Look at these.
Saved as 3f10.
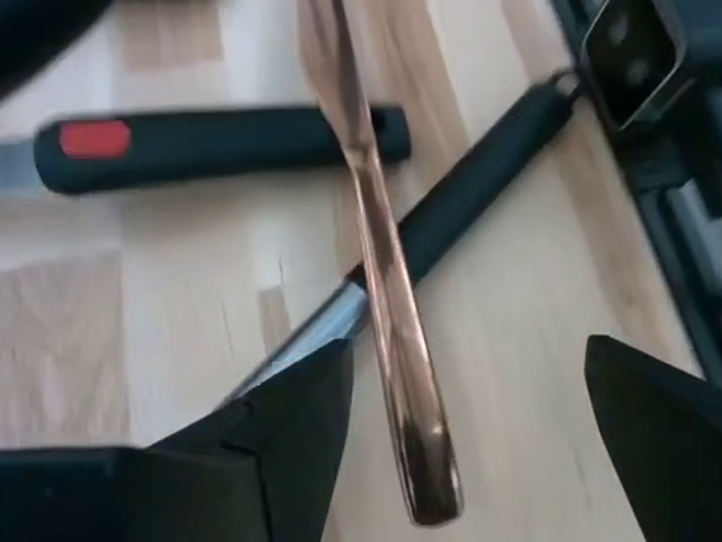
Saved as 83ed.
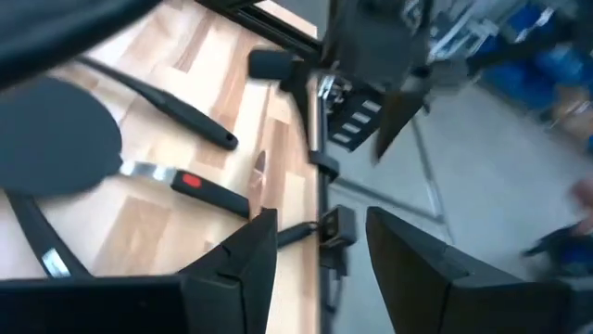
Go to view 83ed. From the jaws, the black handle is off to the left as seen in the photo.
